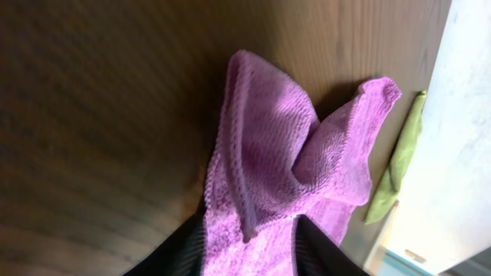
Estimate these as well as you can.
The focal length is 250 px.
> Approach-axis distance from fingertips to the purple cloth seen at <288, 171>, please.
The purple cloth seen at <288, 171>: 2.0cm.
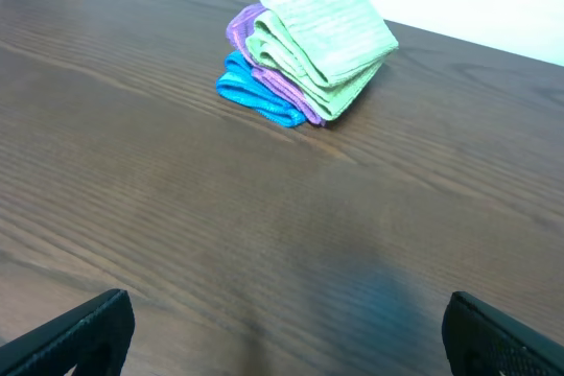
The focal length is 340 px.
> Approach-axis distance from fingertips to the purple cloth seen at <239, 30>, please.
The purple cloth seen at <239, 30>: 27.7cm.
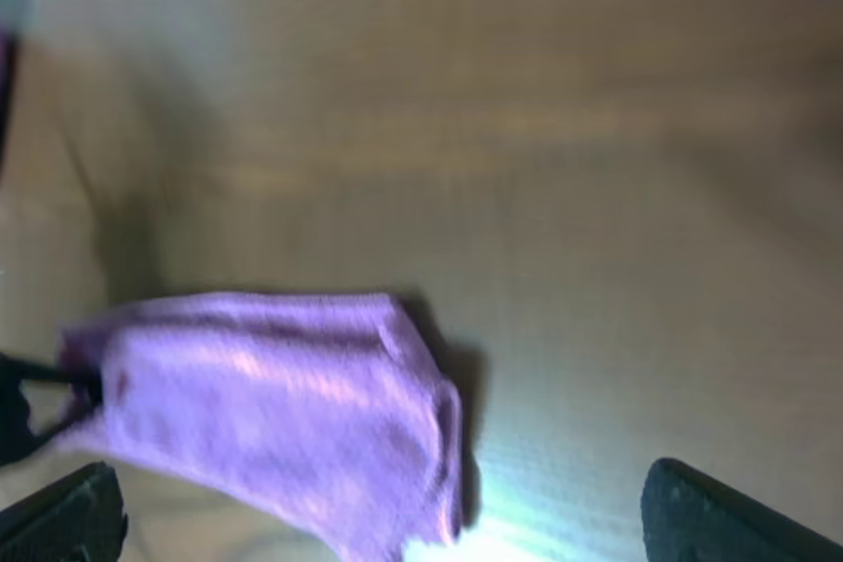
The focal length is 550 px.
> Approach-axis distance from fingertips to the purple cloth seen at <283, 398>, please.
The purple cloth seen at <283, 398>: 17.3cm.
